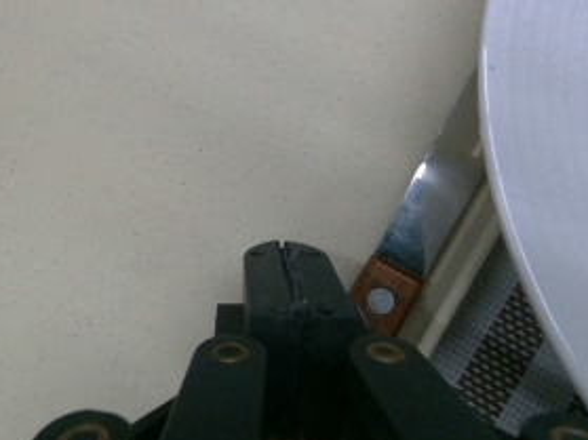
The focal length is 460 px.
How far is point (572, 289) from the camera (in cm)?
7.7
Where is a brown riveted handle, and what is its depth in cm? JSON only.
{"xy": [380, 276], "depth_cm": 10.2}
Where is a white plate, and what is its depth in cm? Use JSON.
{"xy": [586, 62], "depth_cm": 8.6}
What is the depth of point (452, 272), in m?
0.099
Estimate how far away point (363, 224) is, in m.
0.114
